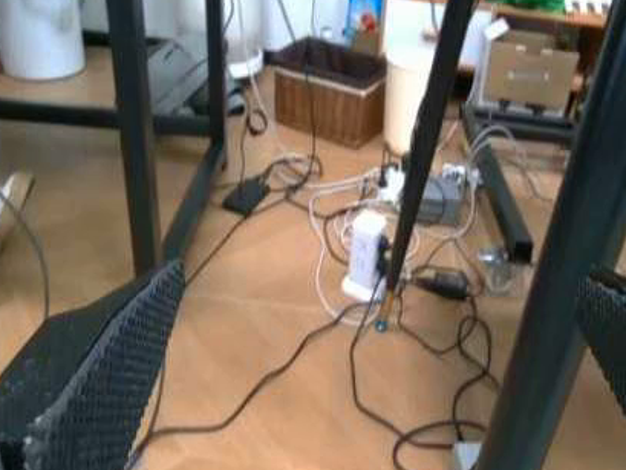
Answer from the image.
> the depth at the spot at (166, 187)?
1644 millimetres.
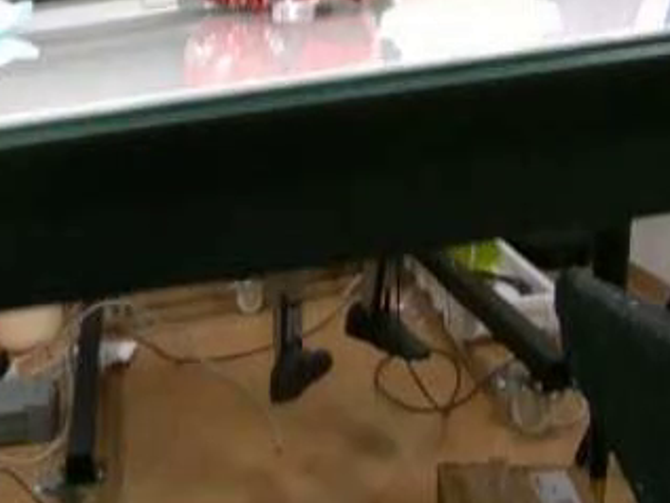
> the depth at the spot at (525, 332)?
1552 millimetres.
